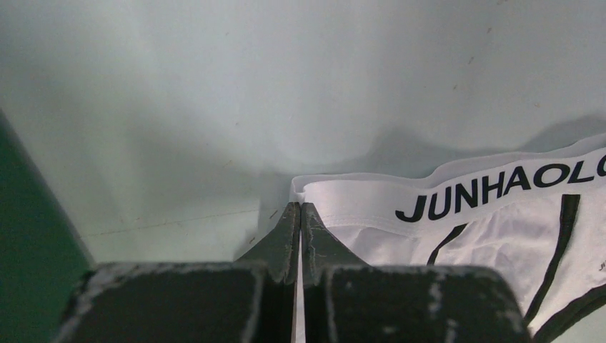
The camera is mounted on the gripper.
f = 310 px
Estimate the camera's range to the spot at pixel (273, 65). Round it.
13 cm

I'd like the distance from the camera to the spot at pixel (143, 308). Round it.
3 cm

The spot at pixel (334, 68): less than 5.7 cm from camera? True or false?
false

